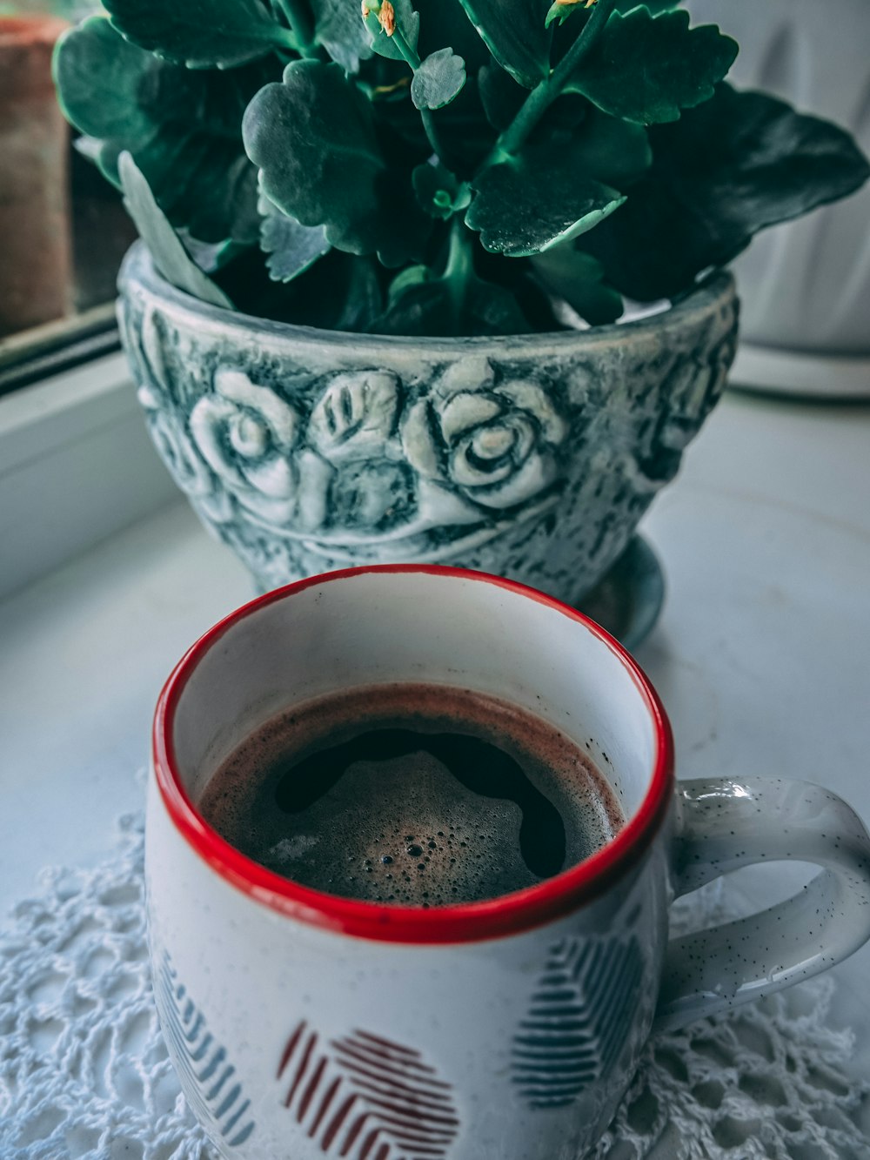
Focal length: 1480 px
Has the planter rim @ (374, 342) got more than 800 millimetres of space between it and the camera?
No.

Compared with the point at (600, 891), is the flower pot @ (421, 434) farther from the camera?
Yes.

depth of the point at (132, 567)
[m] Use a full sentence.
The point at (132, 567) is at a depth of 0.48 metres.

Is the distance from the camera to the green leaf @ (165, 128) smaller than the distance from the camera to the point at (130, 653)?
Yes.

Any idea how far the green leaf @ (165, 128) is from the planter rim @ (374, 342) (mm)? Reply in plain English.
Straight-line distance, the green leaf @ (165, 128) to the planter rim @ (374, 342): 78 millimetres.

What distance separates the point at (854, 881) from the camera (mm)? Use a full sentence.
From the lens, the point at (854, 881) is about 282 millimetres away.

